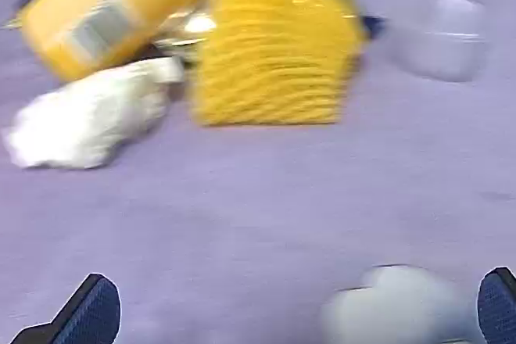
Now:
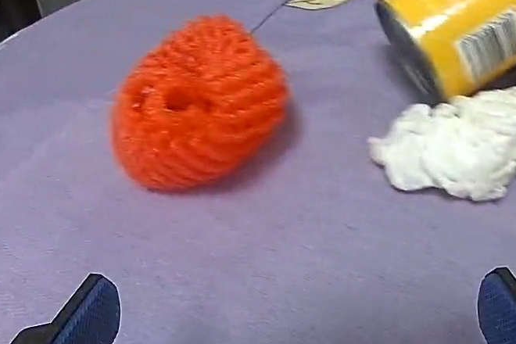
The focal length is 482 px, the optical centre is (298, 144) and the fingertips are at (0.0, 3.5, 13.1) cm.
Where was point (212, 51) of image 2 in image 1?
out of view
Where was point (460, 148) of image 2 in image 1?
[61, 126]
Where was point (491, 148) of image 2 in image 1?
[85, 121]
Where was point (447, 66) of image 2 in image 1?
[61, 55]
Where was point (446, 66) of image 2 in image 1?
[60, 56]
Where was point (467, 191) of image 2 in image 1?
[69, 162]
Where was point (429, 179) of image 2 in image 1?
[37, 157]
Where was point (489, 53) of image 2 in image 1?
[103, 36]
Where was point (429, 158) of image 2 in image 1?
[37, 138]
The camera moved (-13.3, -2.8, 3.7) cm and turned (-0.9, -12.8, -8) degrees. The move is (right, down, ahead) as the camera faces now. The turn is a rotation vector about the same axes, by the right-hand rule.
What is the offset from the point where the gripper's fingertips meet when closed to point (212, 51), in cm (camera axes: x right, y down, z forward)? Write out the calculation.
Match in image 1: out of view, so can't triangulate
Depth by eye ~ 20.0 cm
Right of the camera = (x - centre x) * depth / focal length = (212 - 298) * 20.0 / 482 = -3.6 cm
Down from the camera = (y - centre y) * depth / focal length = (51 - 144) * 20.0 / 482 = -3.9 cm
From the fingertips = (right, down, depth) - fingertips = (-3.6, -3.9, 20.0) - (0.0, 3.5, 13.1) = (-3.6, -7.4, 6.9) cm
Between the fingers? no
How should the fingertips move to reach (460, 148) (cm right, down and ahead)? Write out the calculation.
Match in image 1: (61, 126)
Lens distortion: too large to triangulate
Depth by eye ~ 19.4 cm
Right of the camera ~ 6.8 cm
Down from the camera ~ 0.2 cm
From the fingertips = (right, down, depth) - fingertips = (6.8, 0.2, 19.4) - (0.0, 3.5, 13.1) = (6.8, -3.3, 6.3) cm
Between the fingers? no
